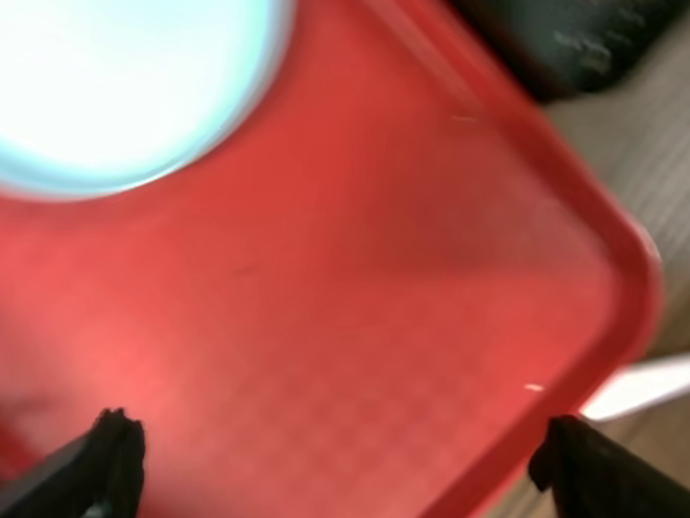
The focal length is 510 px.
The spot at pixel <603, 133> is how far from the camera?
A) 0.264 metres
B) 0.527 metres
A
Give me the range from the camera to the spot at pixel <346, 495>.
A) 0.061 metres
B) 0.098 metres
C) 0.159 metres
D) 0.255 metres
D
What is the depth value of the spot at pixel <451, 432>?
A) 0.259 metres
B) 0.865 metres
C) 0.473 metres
A
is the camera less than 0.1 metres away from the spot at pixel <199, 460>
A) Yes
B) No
B
